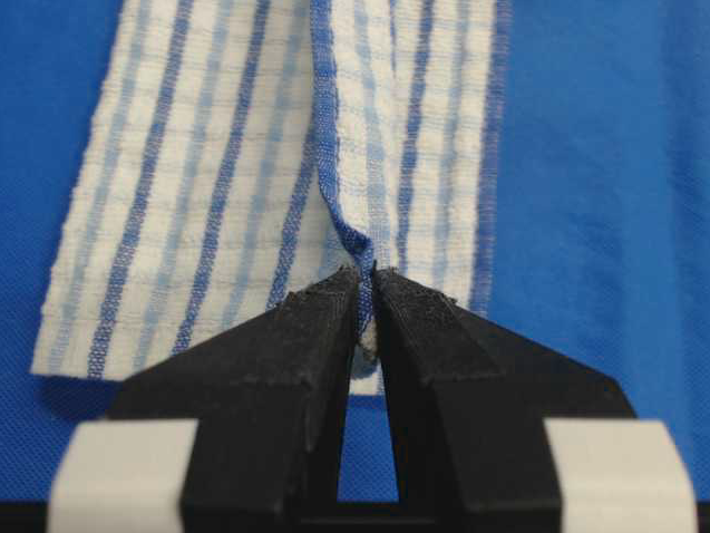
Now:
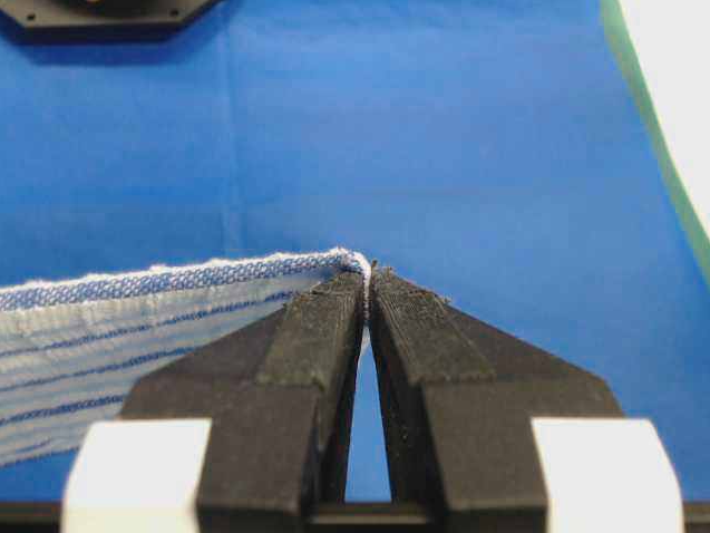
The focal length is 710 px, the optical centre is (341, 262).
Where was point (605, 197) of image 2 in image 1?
out of view
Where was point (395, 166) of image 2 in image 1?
out of view
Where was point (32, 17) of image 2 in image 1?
out of view
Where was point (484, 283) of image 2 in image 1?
out of view
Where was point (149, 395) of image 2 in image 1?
on the gripper
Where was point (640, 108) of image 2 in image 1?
out of view
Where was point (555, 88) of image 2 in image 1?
out of view
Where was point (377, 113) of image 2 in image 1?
out of view
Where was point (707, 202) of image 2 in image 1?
out of view
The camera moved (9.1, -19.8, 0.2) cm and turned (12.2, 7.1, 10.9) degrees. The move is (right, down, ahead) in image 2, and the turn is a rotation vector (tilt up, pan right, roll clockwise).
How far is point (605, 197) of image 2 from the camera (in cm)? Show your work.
In image 1: out of view, so can't triangulate
Depth ≈ 39.8 cm
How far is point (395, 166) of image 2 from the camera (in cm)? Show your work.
In image 1: out of view, so can't triangulate
Depth ≈ 39.7 cm
